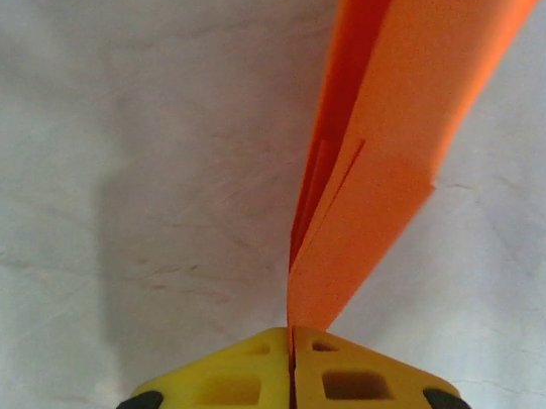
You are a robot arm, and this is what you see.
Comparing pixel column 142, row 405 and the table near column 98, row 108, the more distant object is the table near column 98, row 108.
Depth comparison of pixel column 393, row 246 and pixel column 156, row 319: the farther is pixel column 393, row 246.
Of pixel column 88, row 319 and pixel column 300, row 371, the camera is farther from pixel column 88, row 319.
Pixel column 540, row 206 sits 18.2 cm from the camera.
